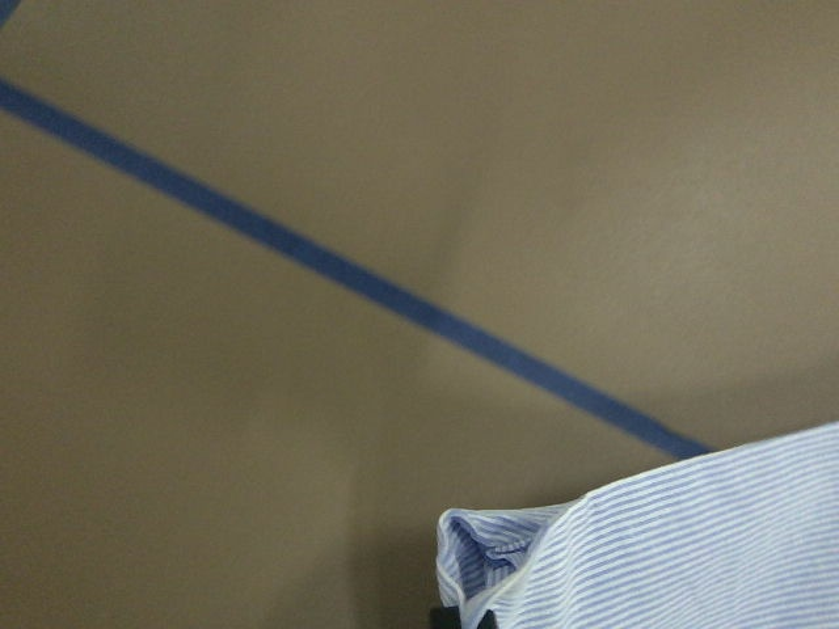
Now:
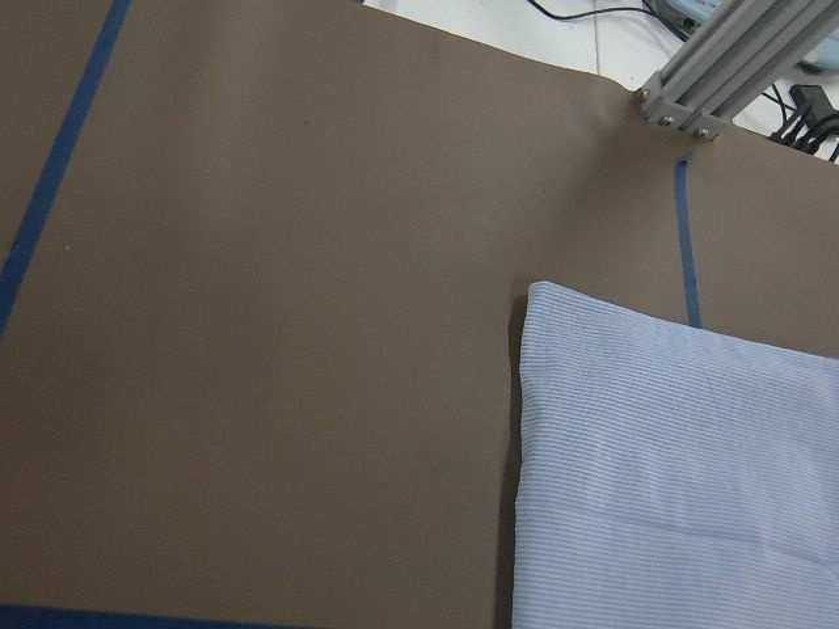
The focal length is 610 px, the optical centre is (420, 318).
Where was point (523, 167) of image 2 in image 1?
out of view
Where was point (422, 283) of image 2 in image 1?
out of view
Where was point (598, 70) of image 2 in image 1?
out of view
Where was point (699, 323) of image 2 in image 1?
out of view
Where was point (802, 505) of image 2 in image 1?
out of view
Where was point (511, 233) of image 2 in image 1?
out of view
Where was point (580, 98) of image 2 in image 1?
out of view
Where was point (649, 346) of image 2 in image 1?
out of view
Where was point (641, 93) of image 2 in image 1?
out of view
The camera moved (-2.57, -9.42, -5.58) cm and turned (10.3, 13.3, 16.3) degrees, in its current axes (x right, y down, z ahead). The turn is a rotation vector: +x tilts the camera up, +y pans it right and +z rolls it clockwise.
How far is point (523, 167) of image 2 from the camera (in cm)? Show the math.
In image 1: out of view, so can't triangulate
Depth ≈ 41.4 cm
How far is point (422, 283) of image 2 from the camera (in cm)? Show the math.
In image 1: out of view, so can't triangulate
Depth ≈ 35.4 cm
